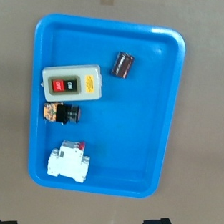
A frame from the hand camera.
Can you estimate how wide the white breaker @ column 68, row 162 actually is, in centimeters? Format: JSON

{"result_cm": 8}

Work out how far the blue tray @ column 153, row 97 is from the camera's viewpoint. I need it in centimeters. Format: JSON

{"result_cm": 53}

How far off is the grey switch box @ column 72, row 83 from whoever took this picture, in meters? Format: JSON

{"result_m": 0.48}

